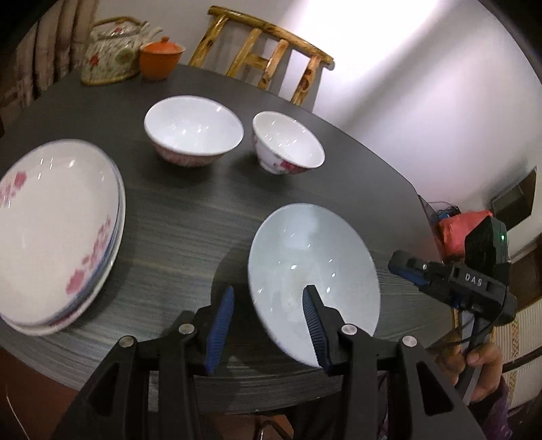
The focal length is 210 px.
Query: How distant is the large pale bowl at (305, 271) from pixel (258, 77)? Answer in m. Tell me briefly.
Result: The distance separating pixel (258, 77) and the large pale bowl at (305, 271) is roughly 0.623 m.
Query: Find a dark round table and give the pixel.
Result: (190, 217)
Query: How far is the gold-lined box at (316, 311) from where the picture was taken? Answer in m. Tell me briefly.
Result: There isn't a gold-lined box in this view.
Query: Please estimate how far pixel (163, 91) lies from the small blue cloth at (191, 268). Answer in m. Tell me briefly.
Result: I don't see the small blue cloth anywhere in the frame.
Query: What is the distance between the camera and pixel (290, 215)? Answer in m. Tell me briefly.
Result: Pixel (290, 215) lies at roughly 0.189 m from the camera.
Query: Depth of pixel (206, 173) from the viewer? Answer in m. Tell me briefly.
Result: In camera coordinates, pixel (206, 173) has a depth of 0.230 m.
